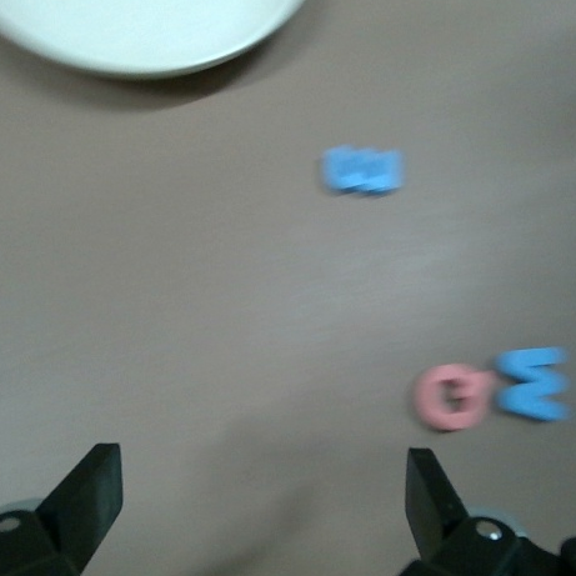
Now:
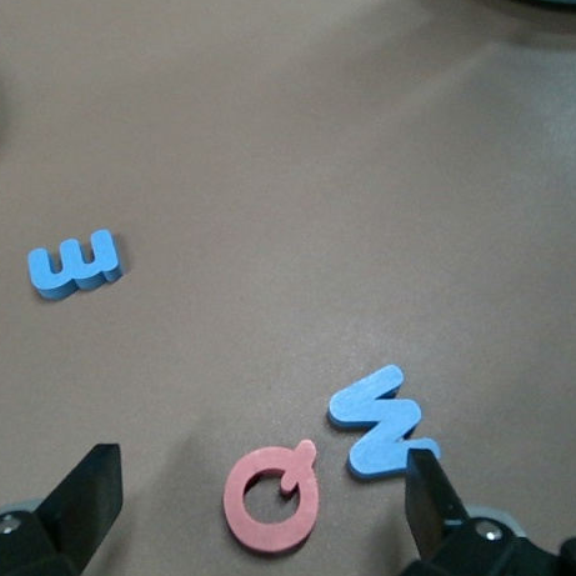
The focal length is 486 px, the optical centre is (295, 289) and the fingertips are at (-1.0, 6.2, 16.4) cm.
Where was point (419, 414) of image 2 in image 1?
[566, 385]
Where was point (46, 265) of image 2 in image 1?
[339, 166]
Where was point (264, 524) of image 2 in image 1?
[437, 410]
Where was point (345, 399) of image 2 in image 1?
[513, 358]
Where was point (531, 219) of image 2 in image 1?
out of view
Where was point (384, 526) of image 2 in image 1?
[506, 443]
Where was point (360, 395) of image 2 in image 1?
[525, 359]
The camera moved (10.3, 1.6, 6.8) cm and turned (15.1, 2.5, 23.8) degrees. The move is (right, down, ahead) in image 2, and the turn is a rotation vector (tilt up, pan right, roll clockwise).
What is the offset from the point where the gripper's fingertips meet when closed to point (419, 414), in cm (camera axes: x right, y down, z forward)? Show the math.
Match in image 1: (566, 385)
Lens distortion: small
Without the rotation = (566, 385) rotated by (-15.1, -2.5, -23.8) degrees = (596, 398)
Disparity in x = 596 - 419 = 177 px
Pixels from centre = 596 - 295 = 301 px
Depth = (focal length × move right - pixels from centre × move ahead) / disparity = (486 × 10.3 - 301 × 6.8) / 177 = (5005.8 - 2046.8) / 177 = 2959 / 177 = 16.7 cm
Right of the camera = (x - centre x) × depth / focal length = (419 - 295) × 16.7 / 486 = 4.3 cm
Down from the camera = (y - centre y) × depth / focal length = (414 - 289) × 16.7 / 486 = 4.3 cm
Offset = (right, down, depth) - fingertips = (4.3, 4.3, 16.7) - (-1.0, 6.2, 16.4) = (5.3, -1.9, 0.3) cm
Would the fingertips close on that exact spot? no
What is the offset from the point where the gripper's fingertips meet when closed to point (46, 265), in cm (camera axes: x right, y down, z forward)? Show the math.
Match in image 1: (339, 166)
Lens distortion: small
Without the rotation = (339, 166) rotated by (-15.1, -2.5, -23.8) degrees = (291, 290)
Disparity in x = 291 - 46 = 245 px
Pixels from centre = 291 - 295 = -4 px
Depth = (focal length × move right - pixels from centre × move ahead) / disparity = (486 × 10.3 - (-4) × 6.8) / 245 = (5005.8 - (-27.2)) / 245 = 5033 / 245 = 20.5 cm
Right of the camera = (x - centre x) × depth / focal length = (46 - 295) × 20.5 / 486 = -10.5 cm
Down from the camera = (y - centre y) × depth / focal length = (265 - 289) × 20.5 / 486 = -1.0 cm
Offset = (right, down, depth) - fingertips = (-10.5, -1.0, 20.5) - (-1.0, 6.2, 16.4) = (-9.5, -7.2, 4.1) cm
Would the fingertips close on that exact spot? no
